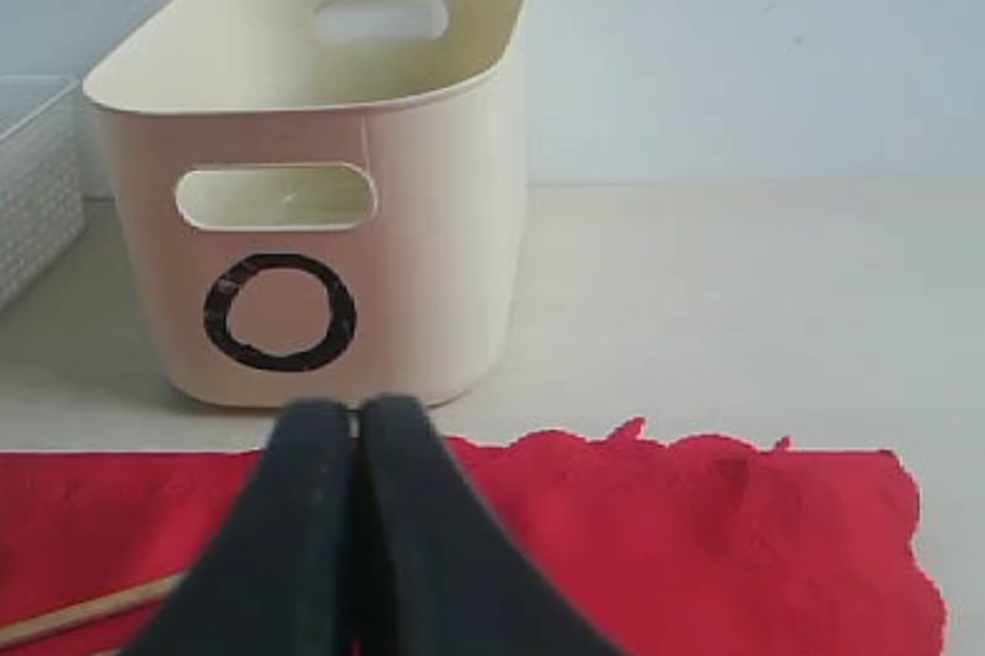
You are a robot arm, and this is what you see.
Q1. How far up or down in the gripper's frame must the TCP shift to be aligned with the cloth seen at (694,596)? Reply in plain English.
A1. It's 0.196 meters down in the gripper's frame.

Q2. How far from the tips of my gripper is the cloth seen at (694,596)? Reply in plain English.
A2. Estimated at 0.313 meters.

